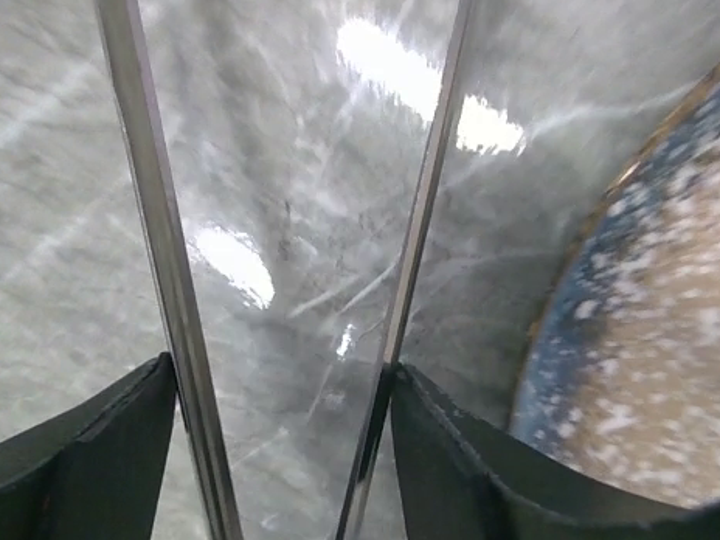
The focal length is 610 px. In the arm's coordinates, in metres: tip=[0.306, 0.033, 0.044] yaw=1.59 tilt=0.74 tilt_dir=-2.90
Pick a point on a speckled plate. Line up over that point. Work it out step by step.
Speckled plate: pixel (661, 387)
Going straight down, the gripper lands at: (314, 339)
Offset right in the image ~ 0.095 m
Offset up in the image ~ -0.006 m
Image right, in the arm's axes = (cos(yaw), sin(yaw)) = (cos(1.59), sin(1.59)) = (-0.019, 1.000)
Image up, in the arm's axes = (-sin(yaw), cos(yaw)) = (-1.000, -0.019)
Move = offset right * image right + offset up * image up = 0.095 * (-0.019, 1.000) + (-0.006) * (-1.000, -0.019) = (0.004, 0.095) m
Goal = tip + move = (0.306, 0.033) + (0.004, 0.095) = (0.310, 0.128) m
Distance to move = sqrt(0.004**2 + 0.095**2) = 0.095 m
Lined up before moving (within 0.02 m)? 0.095 >= 0.02, so no
